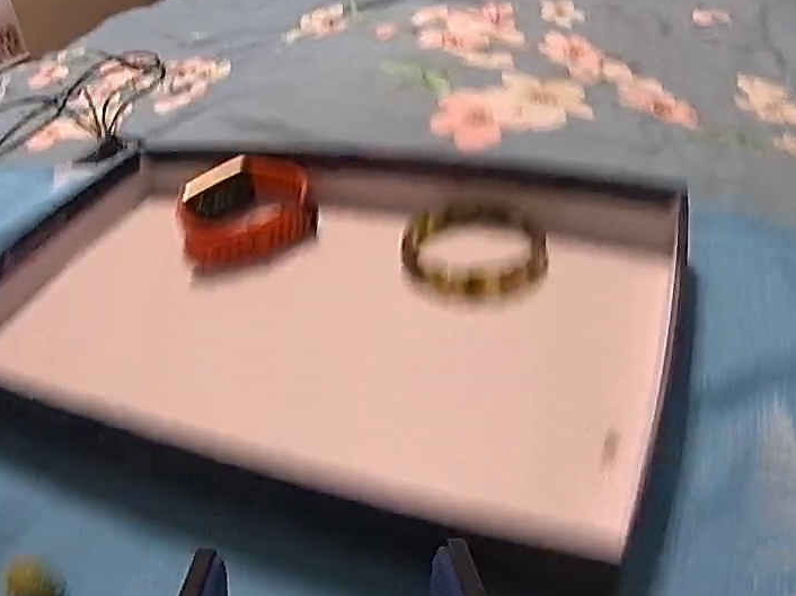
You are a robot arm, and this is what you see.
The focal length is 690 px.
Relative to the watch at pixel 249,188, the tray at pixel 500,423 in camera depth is closer.
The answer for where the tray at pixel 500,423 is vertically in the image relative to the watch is down.
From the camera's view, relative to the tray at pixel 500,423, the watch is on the left.
